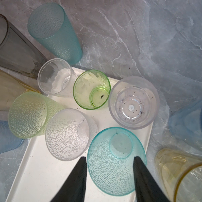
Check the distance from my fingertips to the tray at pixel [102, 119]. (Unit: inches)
Approximately 7.3 inches.
